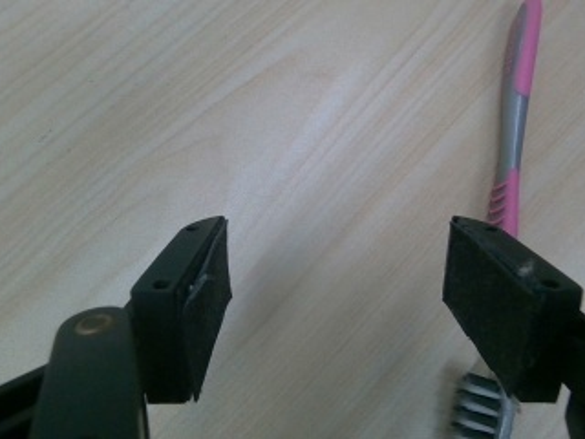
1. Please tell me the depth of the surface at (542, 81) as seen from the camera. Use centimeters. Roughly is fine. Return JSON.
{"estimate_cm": 17}
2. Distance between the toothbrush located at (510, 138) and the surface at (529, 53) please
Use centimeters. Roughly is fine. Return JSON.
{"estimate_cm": 4}
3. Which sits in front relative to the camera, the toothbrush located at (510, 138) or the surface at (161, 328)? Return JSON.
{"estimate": "surface at (161, 328)"}
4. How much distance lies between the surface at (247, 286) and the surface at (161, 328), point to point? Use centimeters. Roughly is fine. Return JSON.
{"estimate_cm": 8}
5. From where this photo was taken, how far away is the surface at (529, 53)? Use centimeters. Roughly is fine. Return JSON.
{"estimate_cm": 16}
